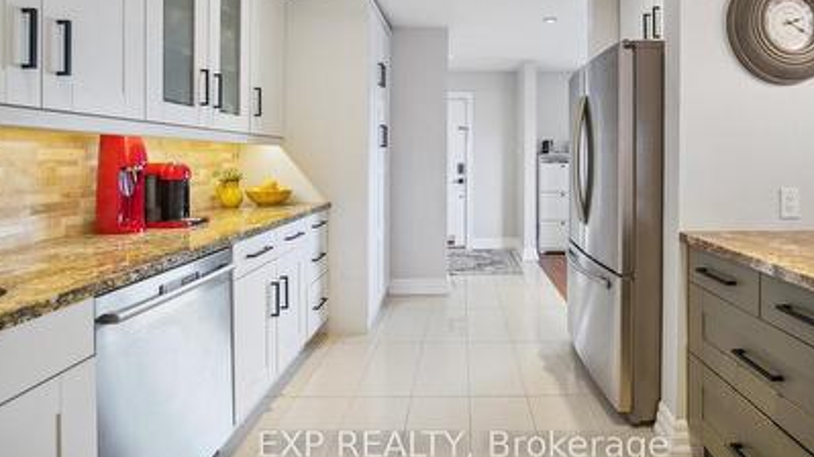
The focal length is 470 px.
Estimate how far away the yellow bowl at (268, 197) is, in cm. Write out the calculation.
Endpoints: (246, 195), (291, 195)
Physical size ≈ 29.2 cm
Size in the image = 291 - 246 = 45 px
Depth = focal length * physical size / size in the image = 470 * 29.2 / 45 = 305.0 cm
